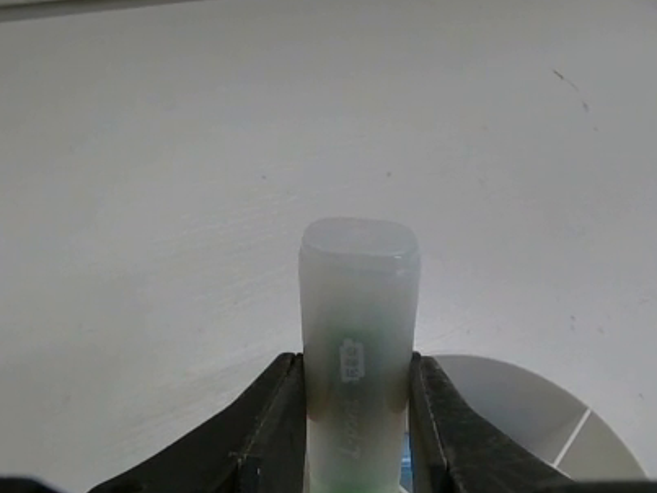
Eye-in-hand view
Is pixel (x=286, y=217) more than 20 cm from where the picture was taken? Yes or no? yes
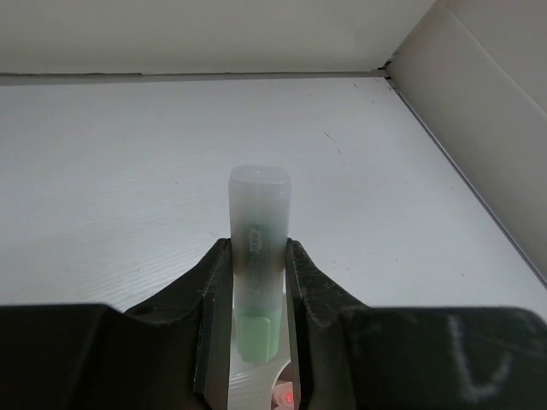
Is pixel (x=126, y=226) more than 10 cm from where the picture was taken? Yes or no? yes
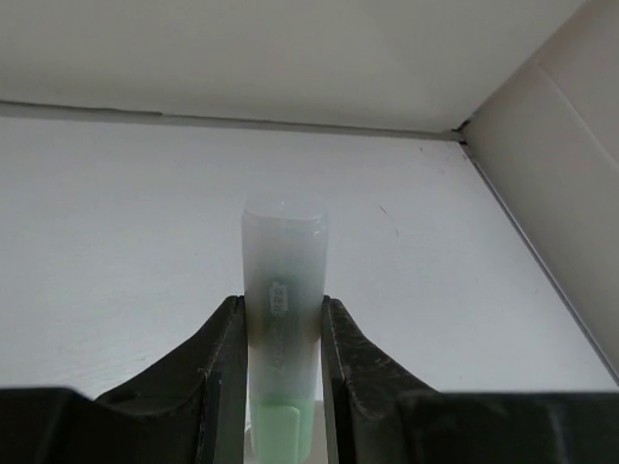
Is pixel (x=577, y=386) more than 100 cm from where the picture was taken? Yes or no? no
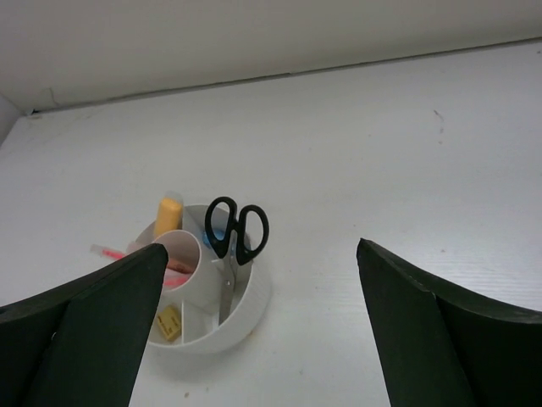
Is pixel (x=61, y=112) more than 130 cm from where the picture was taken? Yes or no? no
